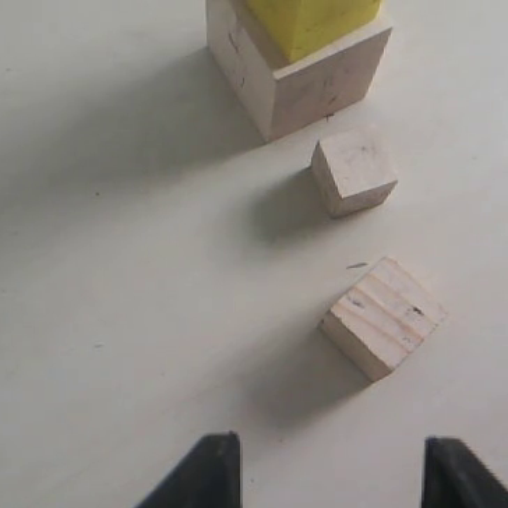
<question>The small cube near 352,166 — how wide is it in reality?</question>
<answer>Close to 4.7 cm.</answer>
